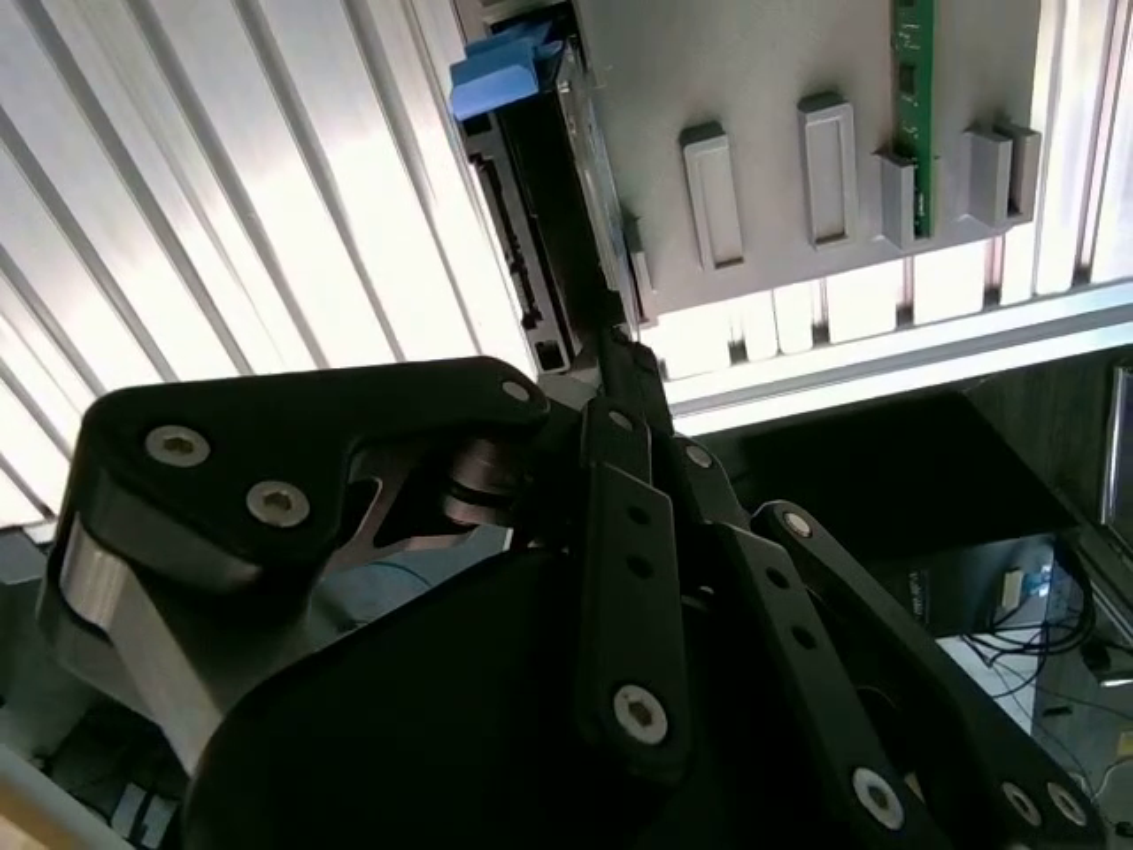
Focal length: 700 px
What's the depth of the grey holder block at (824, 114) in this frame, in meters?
0.265 meters
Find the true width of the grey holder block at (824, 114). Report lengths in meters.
0.020 meters
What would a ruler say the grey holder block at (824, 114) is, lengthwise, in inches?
2.3 inches
